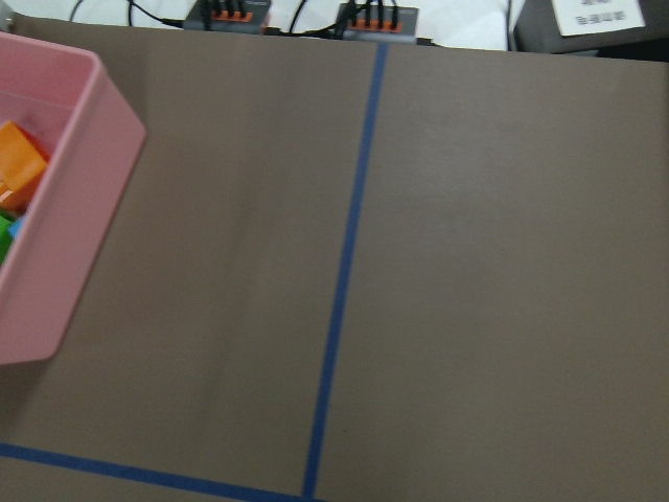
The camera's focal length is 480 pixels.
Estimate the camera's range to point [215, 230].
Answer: 42.1 centimetres
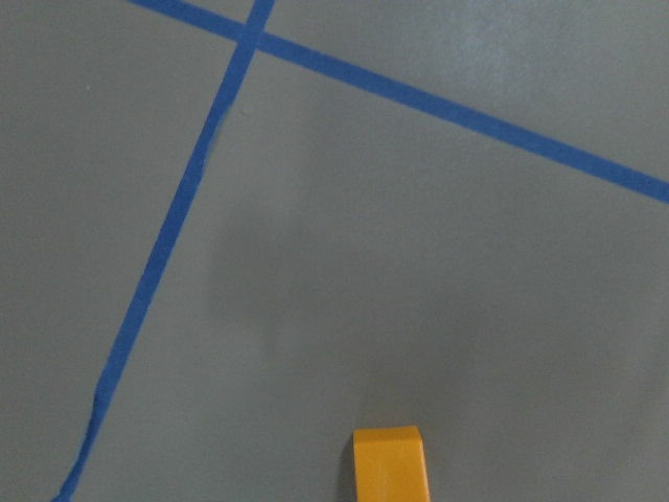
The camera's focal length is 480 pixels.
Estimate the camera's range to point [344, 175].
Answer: 24.1 centimetres
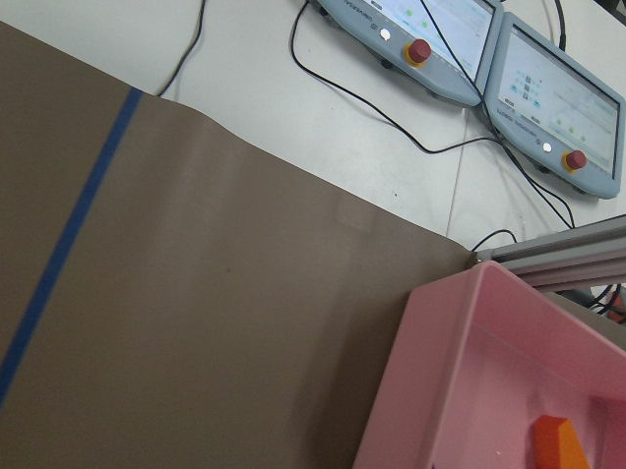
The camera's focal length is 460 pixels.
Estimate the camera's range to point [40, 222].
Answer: 33.1 centimetres
